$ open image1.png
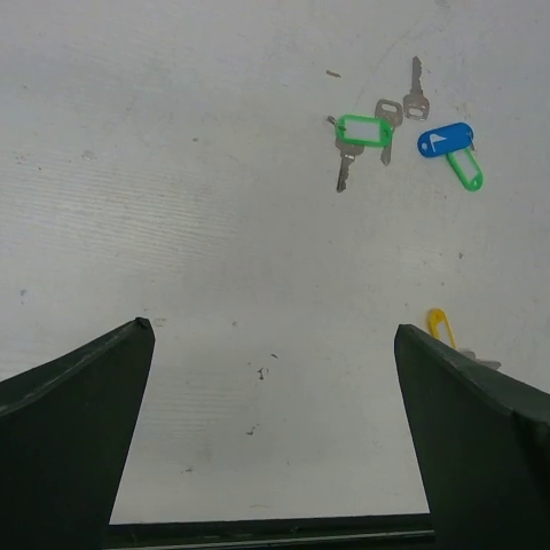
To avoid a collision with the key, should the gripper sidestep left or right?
left
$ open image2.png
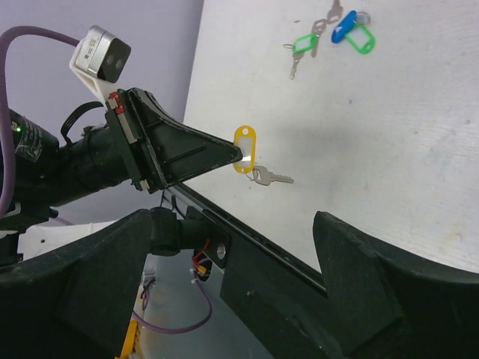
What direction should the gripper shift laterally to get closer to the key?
right
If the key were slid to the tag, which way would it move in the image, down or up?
down
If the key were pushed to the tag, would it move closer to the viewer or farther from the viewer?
closer
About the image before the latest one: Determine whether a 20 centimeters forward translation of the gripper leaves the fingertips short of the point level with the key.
yes
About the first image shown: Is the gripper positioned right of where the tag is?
no
